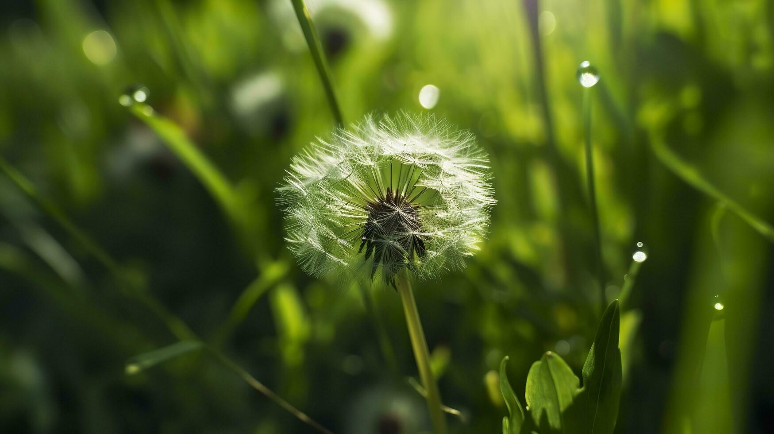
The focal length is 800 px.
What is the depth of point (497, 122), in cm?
27.9
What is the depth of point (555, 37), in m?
0.306
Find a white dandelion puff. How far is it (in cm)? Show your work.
Pixel: (387, 199)
Edge pixels: (285, 216), (489, 182)
Size in the image = √((489 − 285)² + (216 − 182)²) = 207 px
True size ≈ 4.4 cm
Distance = focal length × true size / size in the image = 800 × 4.4 / 207 = 17.0 cm
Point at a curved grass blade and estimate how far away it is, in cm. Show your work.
Pixel: (194, 162)
Edge pixels: (140, 103), (247, 226)
Size in the image = √((247 − 140)² + (226 − 103)²) = 163 px
True size ≈ 4.8 cm
Distance = focal length × true size / size in the image = 800 × 4.8 / 163 = 23.6 cm
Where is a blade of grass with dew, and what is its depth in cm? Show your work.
Pixel: (592, 192)
Edge pixels: (584, 87), (603, 310)
Size in the image = √((603 − 584)² + (310 − 87)²) = 224 px
True size ≈ 5.0 cm
Distance = focal length × true size / size in the image = 800 × 5.0 / 224 = 17.9 cm
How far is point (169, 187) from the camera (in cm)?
32.1
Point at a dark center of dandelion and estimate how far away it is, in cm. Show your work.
Pixel: (391, 234)
Edge pixels: (391, 188), (391, 282)
Size in the image = 282 − 188 = 94 px
True size ≈ 1.8 cm
Distance = focal length × true size / size in the image = 800 × 1.8 / 94 = 15.3 cm
